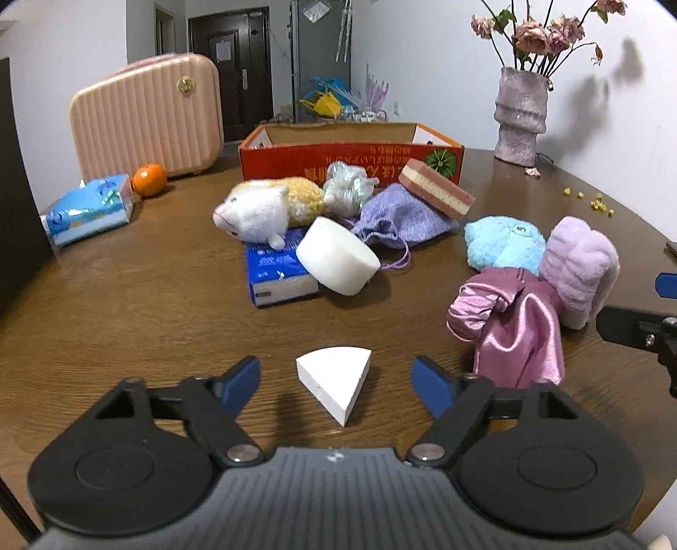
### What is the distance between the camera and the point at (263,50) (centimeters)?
357.5 cm

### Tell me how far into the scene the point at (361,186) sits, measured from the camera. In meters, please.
0.338 m

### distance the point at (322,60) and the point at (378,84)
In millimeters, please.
908 mm

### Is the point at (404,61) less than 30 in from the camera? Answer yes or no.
no

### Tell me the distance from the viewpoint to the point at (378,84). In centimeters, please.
200.1 cm

